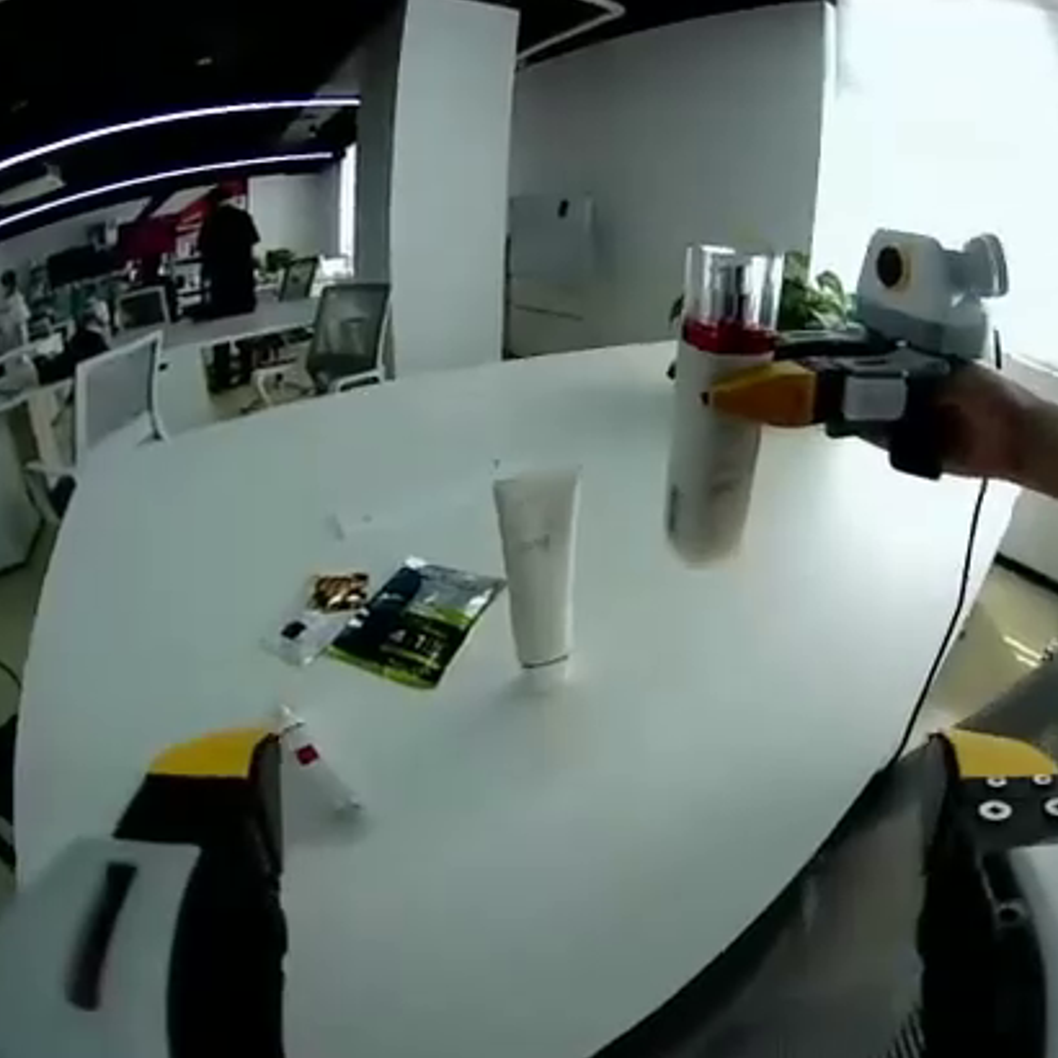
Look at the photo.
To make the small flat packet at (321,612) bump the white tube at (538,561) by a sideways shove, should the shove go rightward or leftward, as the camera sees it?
Rightward
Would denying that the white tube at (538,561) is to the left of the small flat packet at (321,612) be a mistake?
No
